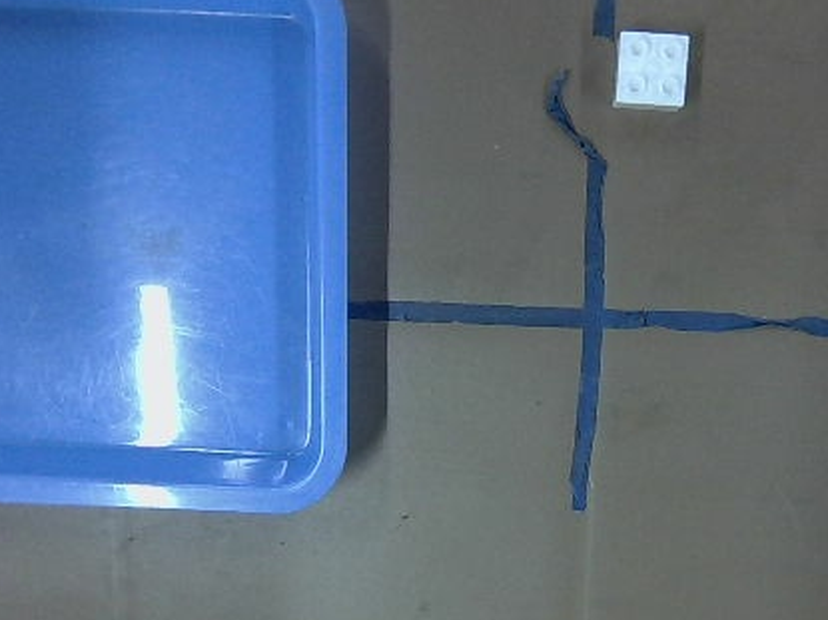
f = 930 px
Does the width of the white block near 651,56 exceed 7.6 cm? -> No
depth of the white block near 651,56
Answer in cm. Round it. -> The white block near 651,56 sits about 43 cm away.
